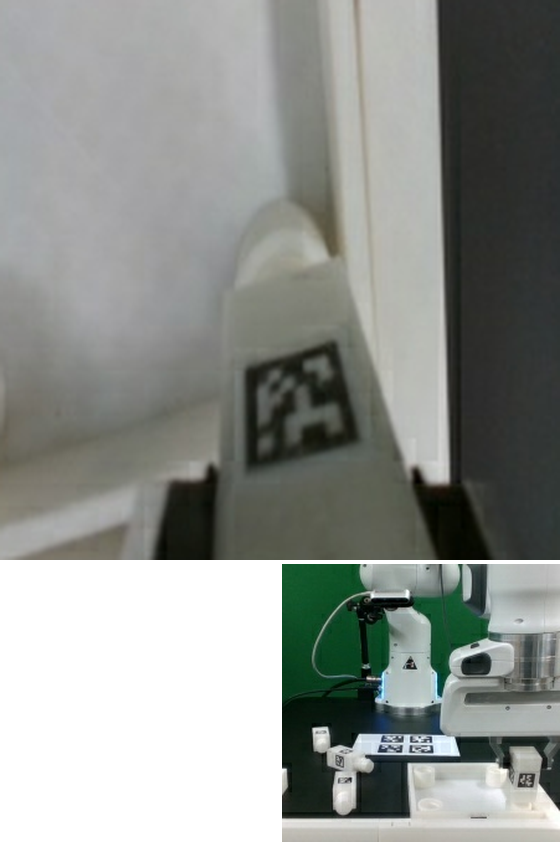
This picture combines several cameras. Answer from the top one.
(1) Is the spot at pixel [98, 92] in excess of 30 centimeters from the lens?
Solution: No
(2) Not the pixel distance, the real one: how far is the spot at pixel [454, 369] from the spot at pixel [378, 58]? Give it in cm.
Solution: Approximately 8 centimeters.
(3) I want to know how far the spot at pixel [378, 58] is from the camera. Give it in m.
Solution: Roughly 0.12 meters.
